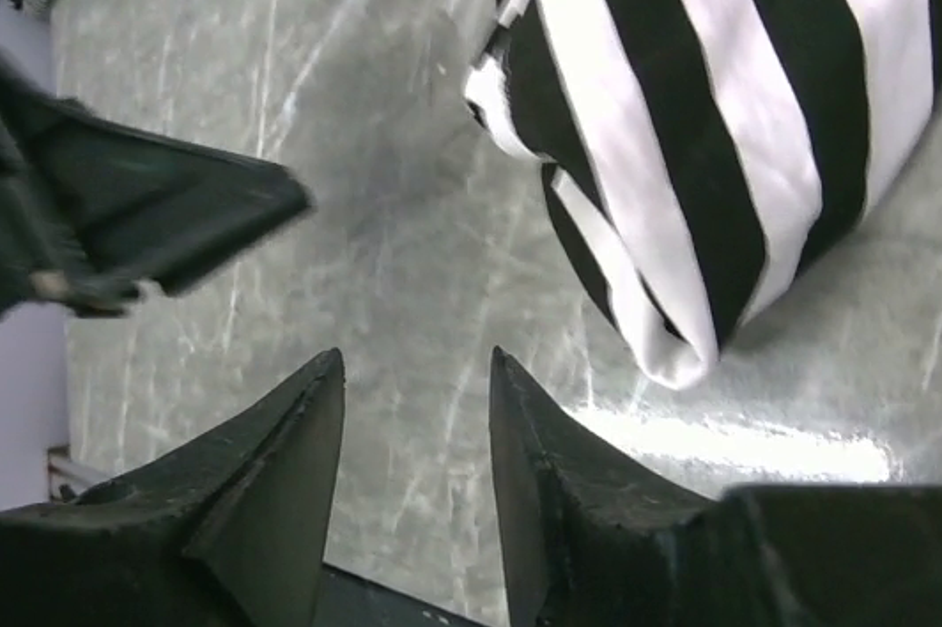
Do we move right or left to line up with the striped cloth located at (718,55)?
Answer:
right
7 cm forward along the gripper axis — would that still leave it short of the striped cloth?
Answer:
yes
